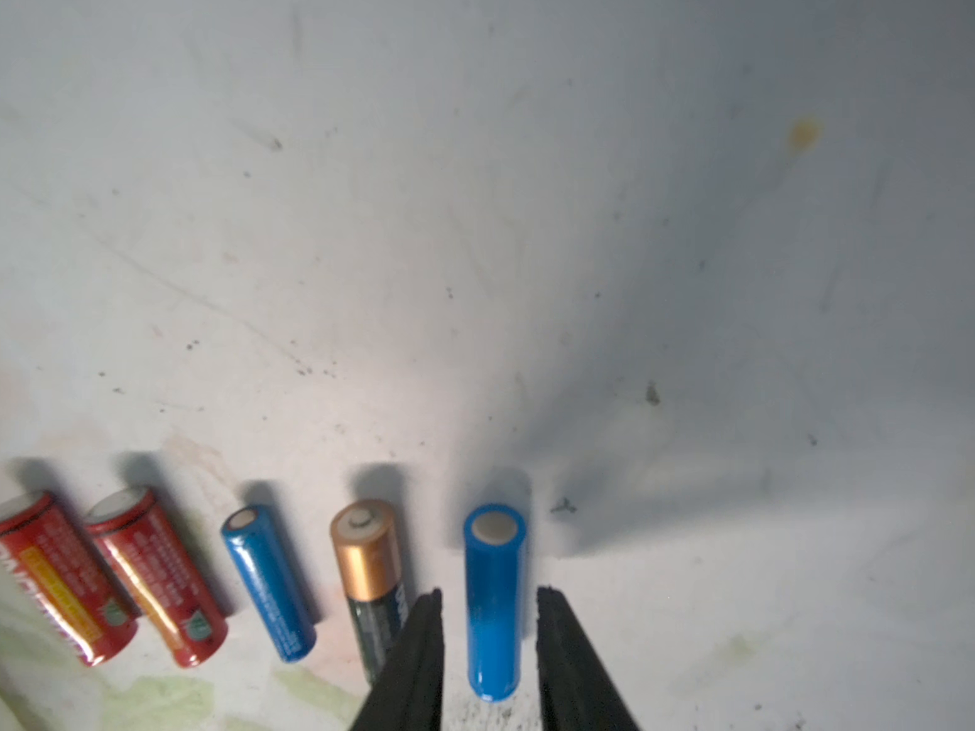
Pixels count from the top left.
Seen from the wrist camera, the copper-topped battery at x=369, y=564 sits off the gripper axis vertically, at 0.9cm up.
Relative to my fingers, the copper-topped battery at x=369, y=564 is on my left.
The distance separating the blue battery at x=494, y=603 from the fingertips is 0.4cm.
